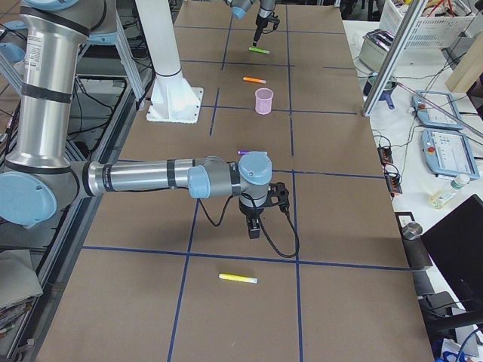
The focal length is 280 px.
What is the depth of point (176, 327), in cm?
89.0
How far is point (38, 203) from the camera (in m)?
0.56
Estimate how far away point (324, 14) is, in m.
2.07
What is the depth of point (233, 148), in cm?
131.9
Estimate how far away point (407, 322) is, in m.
0.90
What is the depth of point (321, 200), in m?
1.16
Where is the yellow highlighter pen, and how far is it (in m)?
(226, 277), 0.971 m
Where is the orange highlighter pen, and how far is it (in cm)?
(246, 78), 161.4 cm
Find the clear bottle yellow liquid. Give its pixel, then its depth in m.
(439, 199), 1.210 m
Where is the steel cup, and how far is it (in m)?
(413, 230), 1.100 m
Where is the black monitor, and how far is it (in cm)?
(453, 245), 86.0 cm
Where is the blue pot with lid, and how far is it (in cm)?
(391, 84), 163.6 cm
